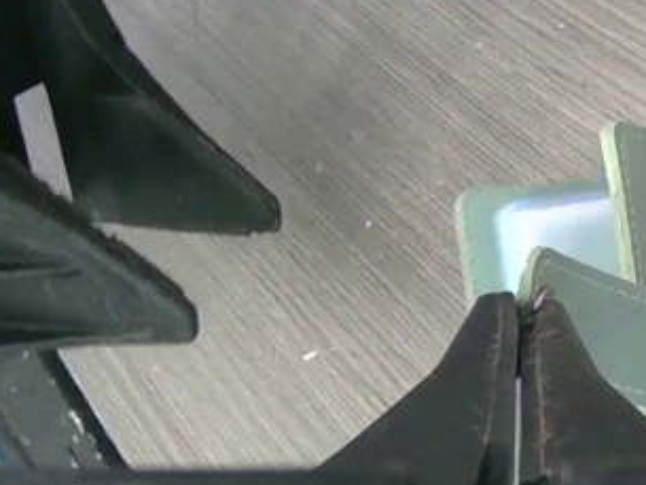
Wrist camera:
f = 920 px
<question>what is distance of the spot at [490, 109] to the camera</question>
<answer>301 millimetres</answer>
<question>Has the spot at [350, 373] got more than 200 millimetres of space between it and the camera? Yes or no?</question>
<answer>Yes</answer>
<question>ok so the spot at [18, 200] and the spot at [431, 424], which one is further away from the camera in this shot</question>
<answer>The spot at [18, 200]</answer>
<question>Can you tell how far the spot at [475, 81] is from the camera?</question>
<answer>307 millimetres</answer>
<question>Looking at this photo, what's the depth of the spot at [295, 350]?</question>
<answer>368 millimetres</answer>
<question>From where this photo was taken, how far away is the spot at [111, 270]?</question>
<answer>265 millimetres</answer>
